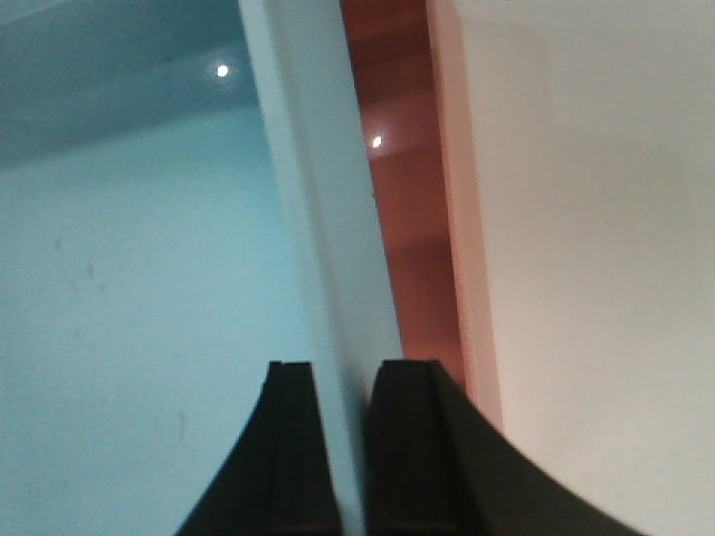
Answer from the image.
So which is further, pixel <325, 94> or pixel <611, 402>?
Comparing how far pixel <325, 94> and pixel <611, 402> are from the camera, the farther is pixel <611, 402>.
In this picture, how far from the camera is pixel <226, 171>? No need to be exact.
Looking through the camera, pixel <226, 171> is about 20 cm away.
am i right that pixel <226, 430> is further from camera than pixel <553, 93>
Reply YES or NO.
NO
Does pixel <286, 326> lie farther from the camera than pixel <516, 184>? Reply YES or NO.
NO
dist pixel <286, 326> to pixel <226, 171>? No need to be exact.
The Euclidean distance from pixel <286, 326> to pixel <226, 171> measures 6 cm.
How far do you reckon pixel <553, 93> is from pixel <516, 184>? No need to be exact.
Measured point to point, pixel <553, 93> and pixel <516, 184> are 5 cm apart.
